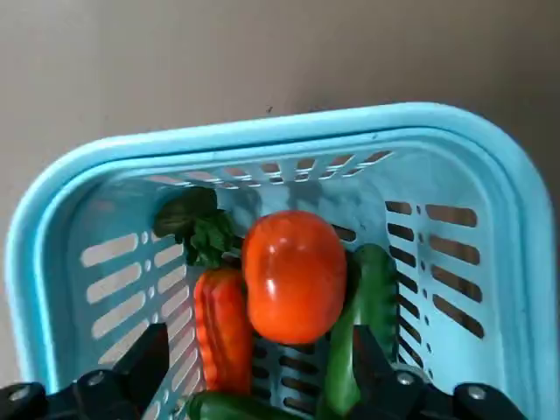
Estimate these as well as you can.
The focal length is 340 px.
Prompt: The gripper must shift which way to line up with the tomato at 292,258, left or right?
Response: right

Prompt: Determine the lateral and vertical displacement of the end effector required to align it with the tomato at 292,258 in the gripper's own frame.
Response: 15mm right, 22mm up

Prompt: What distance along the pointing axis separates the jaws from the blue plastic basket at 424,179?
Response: about 28mm

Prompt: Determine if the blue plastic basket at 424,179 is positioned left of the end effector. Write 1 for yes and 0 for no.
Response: 0

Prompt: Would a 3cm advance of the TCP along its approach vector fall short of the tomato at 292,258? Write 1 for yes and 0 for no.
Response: 1

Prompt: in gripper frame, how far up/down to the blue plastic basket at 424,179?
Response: 68mm up

